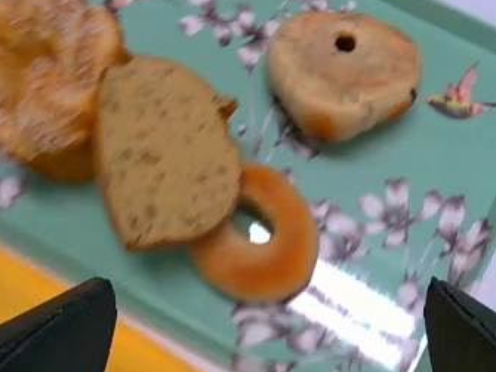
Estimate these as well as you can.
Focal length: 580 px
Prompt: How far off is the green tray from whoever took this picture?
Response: 411 millimeters

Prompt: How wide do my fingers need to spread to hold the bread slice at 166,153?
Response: 78 millimeters

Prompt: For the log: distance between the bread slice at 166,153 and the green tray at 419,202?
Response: 180 millimeters

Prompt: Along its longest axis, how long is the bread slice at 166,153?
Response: 111 millimeters

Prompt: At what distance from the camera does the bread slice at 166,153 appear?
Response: 338 millimeters

